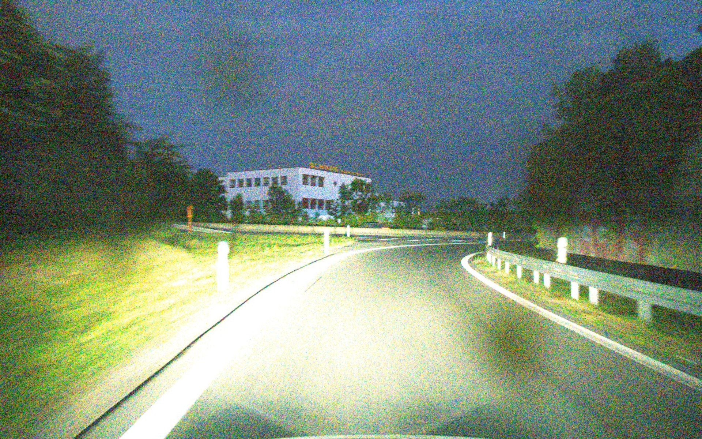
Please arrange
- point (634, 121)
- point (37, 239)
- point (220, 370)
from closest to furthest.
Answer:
1. point (220, 370)
2. point (37, 239)
3. point (634, 121)

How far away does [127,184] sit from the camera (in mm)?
15675

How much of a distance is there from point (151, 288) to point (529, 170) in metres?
14.7

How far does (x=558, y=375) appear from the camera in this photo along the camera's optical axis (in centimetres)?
616

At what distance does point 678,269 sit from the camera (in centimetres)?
1169

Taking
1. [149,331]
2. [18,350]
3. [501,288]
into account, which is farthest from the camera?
[501,288]

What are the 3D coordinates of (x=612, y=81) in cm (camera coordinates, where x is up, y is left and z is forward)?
(866, -1726, 3988)

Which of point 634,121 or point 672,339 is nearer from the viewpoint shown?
point 672,339

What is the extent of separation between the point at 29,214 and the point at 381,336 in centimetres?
753

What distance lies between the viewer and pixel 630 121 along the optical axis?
1342 centimetres

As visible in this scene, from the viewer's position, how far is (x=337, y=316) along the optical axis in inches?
372

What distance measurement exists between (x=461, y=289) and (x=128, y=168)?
940 centimetres

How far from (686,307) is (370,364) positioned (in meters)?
4.64

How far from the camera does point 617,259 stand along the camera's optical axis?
14.4 metres

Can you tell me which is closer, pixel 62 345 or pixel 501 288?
pixel 62 345

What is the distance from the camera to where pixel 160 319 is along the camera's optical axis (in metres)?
8.61

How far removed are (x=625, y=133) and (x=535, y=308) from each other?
4.94 metres

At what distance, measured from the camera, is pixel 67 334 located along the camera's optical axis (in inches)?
304

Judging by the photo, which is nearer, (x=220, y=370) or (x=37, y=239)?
(x=220, y=370)

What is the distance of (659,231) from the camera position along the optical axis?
12.3m

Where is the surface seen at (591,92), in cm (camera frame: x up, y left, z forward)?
(942, -1886, 4738)

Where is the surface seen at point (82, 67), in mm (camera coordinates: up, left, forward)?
(4625, 8954, 19241)

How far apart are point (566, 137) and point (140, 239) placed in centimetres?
1344
